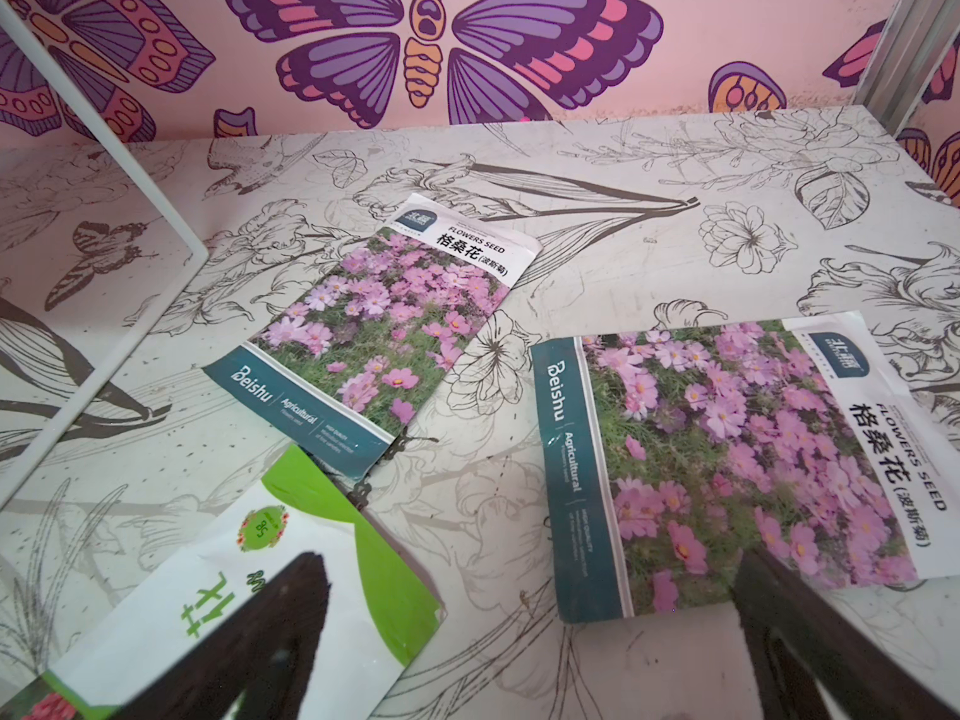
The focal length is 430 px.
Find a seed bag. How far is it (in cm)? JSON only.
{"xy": [727, 439], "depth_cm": 18.6}
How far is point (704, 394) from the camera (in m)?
0.20
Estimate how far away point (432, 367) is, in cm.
22.5
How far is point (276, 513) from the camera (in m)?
0.18
